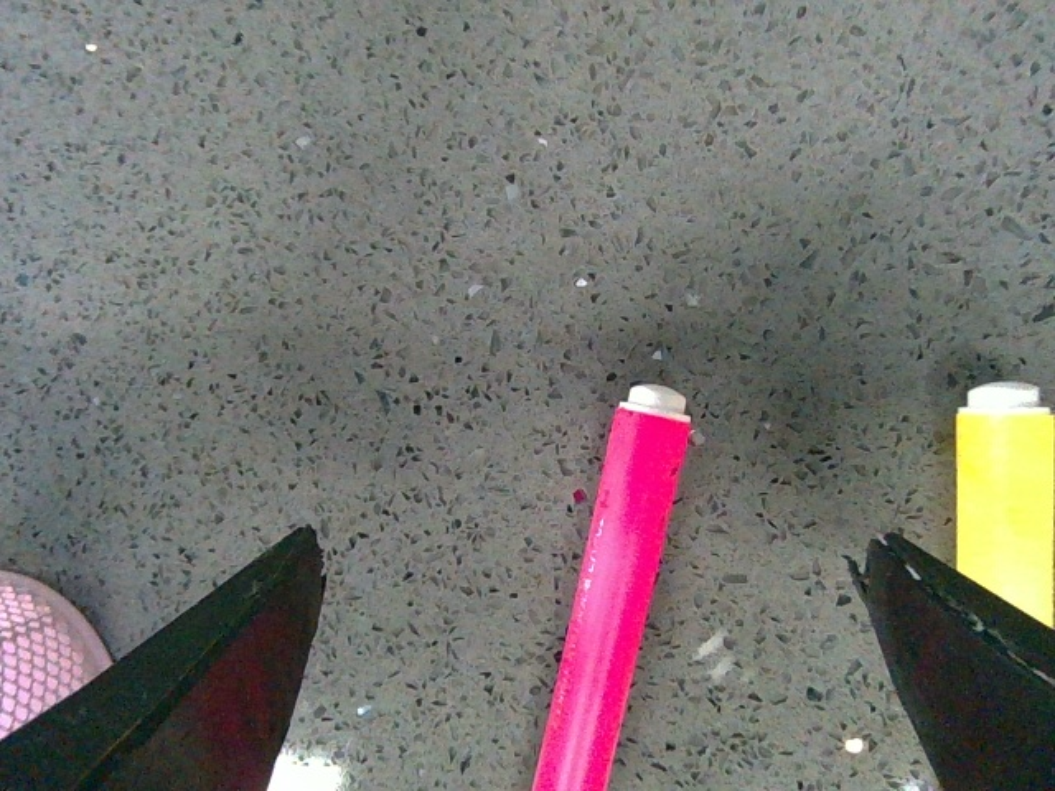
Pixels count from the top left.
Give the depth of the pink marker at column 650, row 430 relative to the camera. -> 131 millimeters
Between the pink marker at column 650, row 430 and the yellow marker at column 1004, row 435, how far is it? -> 64 millimeters
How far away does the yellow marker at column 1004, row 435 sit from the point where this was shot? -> 120 millimeters
